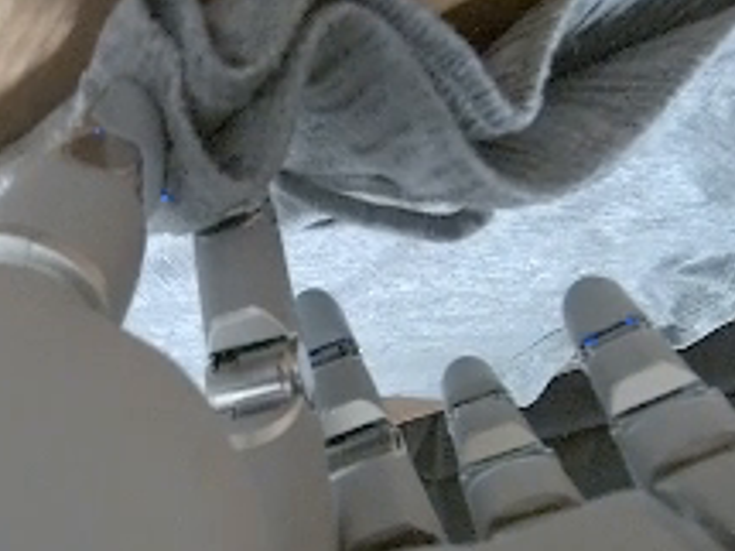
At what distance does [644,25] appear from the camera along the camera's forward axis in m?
0.19

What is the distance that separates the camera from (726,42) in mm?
193

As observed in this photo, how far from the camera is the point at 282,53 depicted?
138mm

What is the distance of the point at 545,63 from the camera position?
179 millimetres

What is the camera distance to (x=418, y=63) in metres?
0.16

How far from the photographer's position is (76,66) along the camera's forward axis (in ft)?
0.54

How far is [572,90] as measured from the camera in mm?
191
